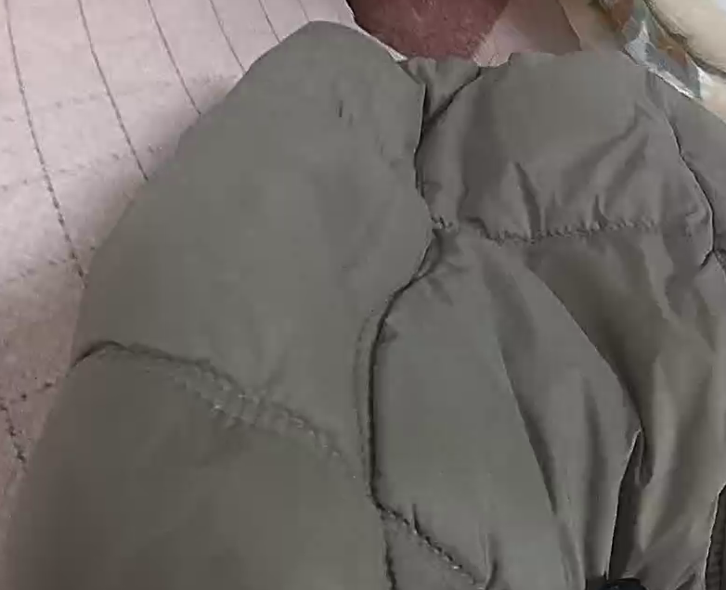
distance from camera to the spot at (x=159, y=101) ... 0.209 m
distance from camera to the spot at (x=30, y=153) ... 0.166 m
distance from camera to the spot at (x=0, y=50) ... 0.186 m
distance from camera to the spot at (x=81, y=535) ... 0.064 m
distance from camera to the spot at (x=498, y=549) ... 0.093 m
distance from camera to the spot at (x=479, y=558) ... 0.091 m
